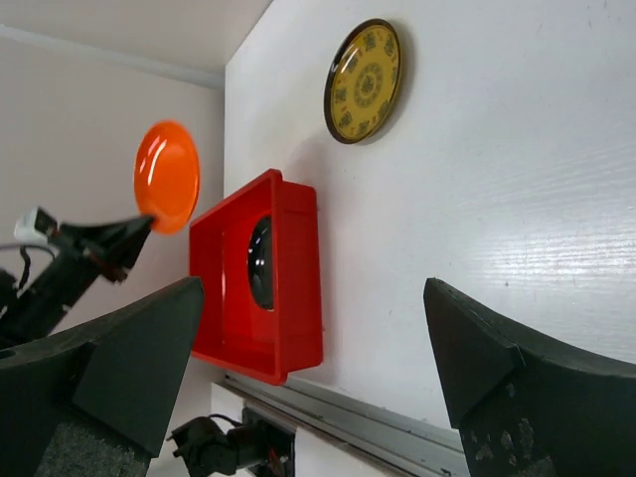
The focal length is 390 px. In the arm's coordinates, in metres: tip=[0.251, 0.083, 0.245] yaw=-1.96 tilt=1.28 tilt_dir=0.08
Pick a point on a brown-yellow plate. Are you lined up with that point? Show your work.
Brown-yellow plate: pixel (363, 79)
Going straight down, the gripper lands at: (594, 291)
Offset right in the picture ≈ -0.232 m
Offset up in the picture ≈ 0.269 m
Picture right, in the arm's axes = (cos(yaw), sin(yaw)) = (cos(-1.96), sin(-1.96)) = (-0.379, -0.925)
Picture up, in the arm's axes = (-sin(yaw), cos(yaw)) = (0.925, -0.379)
Move = offset right × picture right + offset up × picture up = -0.232 × (-0.379, -0.925) + 0.269 × (0.925, -0.379) = (0.337, 0.113) m
New position = tip + move = (0.251, 0.083) + (0.337, 0.113) = (0.588, 0.196) m
Length of the move = √(0.337² + 0.113²) = 0.355 m
Lined up (within 0.02 m)? 0.355 ≥ 0.02, so no
